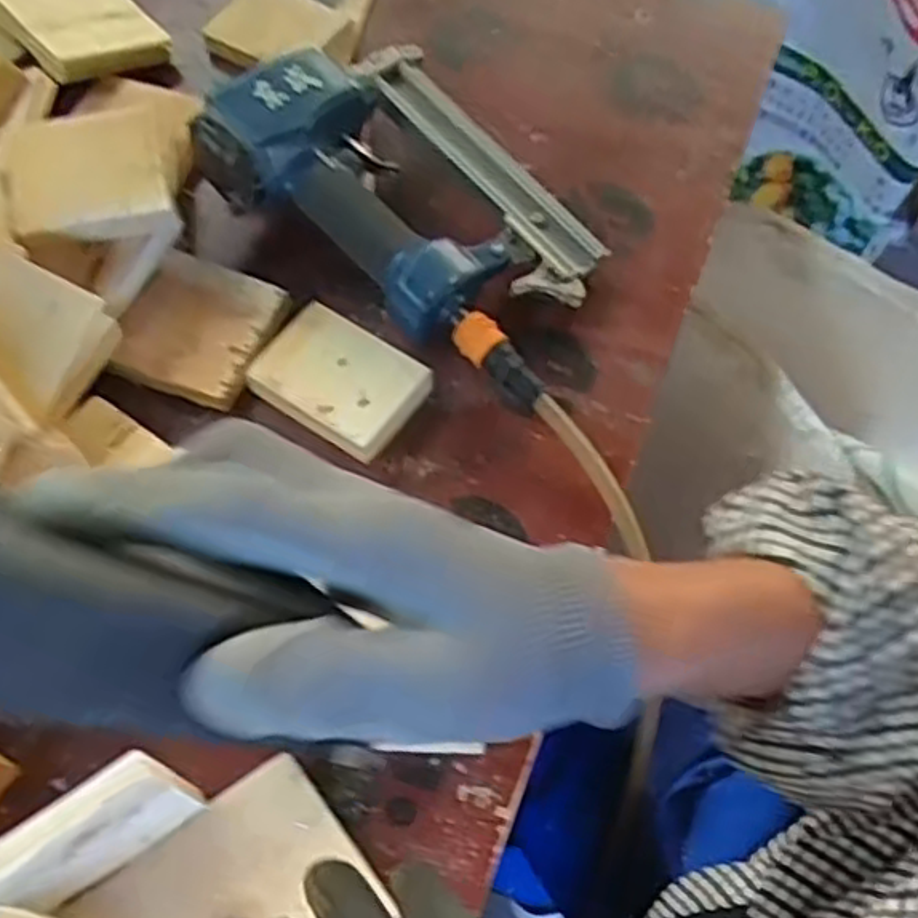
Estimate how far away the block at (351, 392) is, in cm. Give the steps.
Edge pixels: (274, 337), (407, 422)
Actual span ≈ 9.6 cm
Span in pixels = √((407 − 274)² + (422 − 337)²) = 158 px
Focal length ≈ 930 px
Depth = focal length × actual span / span in pixels = 930 × 9.6 / 158 = 56.5 cm
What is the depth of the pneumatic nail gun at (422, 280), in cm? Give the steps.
Edge pixels: (249, 69), (570, 304)
Actual span ≈ 24.8 cm
Span in pixels = √((570 − 249)² + (304 − 69)²) = 398 px
Depth = focal length × actual span / span in pixels = 930 × 24.8 / 398 = 57.9 cm
